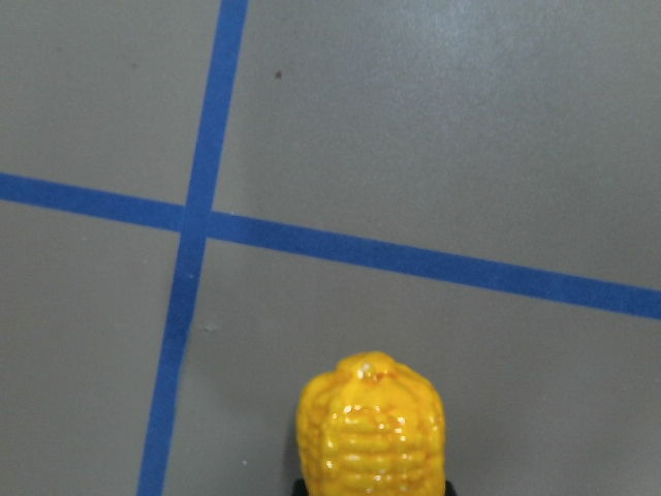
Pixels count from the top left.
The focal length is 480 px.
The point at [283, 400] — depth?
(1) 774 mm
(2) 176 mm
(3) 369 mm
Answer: (2)
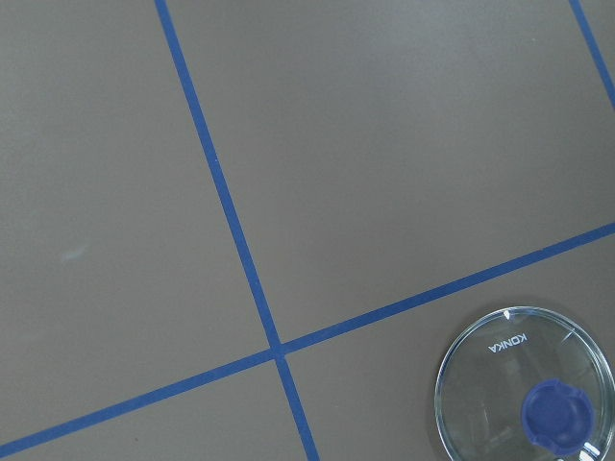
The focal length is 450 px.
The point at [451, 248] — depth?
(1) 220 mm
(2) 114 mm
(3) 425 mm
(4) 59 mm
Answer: (3)
